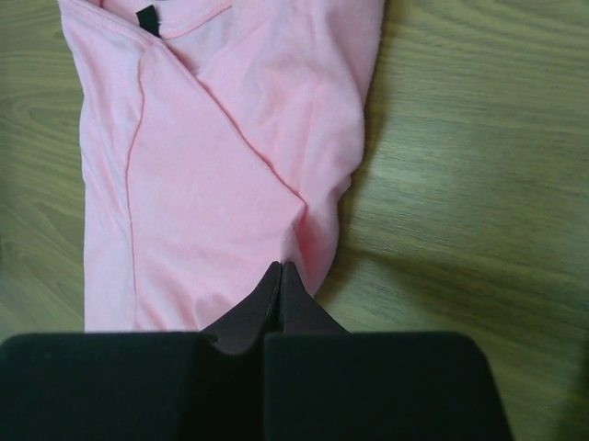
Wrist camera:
### what depth is the spot at column 462, row 71 at
13.4 cm

### what depth is the spot at column 207, row 177 at
20.9 cm

### what depth is the spot at column 479, row 167 at
13.5 cm

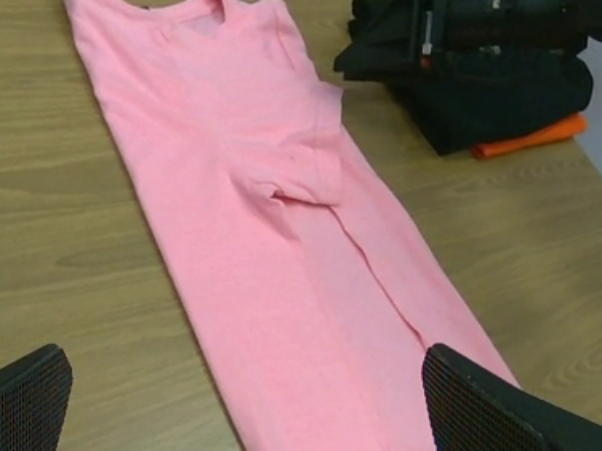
### what depth is the spot at column 77, row 367 at
37.4 cm

### what depth is the spot at column 410, row 290 at
54.0 cm

### what depth is the spot at column 513, row 426 at
9.3 cm

